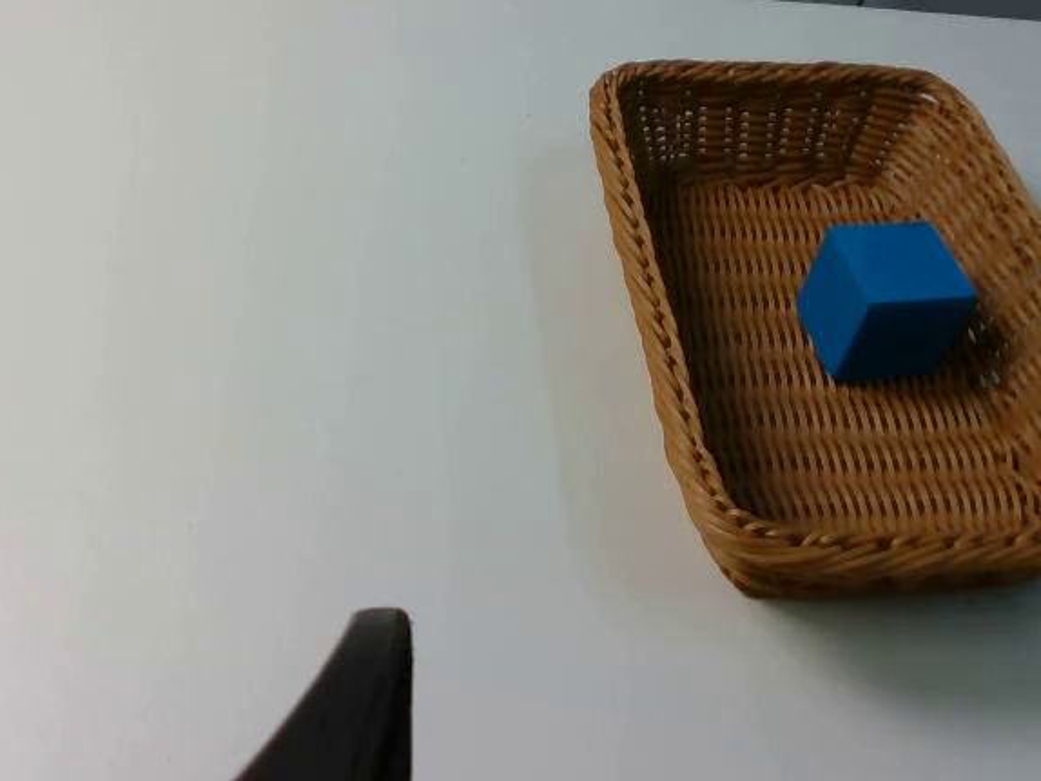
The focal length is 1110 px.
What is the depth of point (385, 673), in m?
0.099
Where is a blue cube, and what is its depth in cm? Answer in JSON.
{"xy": [887, 296], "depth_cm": 47.5}
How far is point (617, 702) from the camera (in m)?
0.416
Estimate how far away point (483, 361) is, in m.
0.521
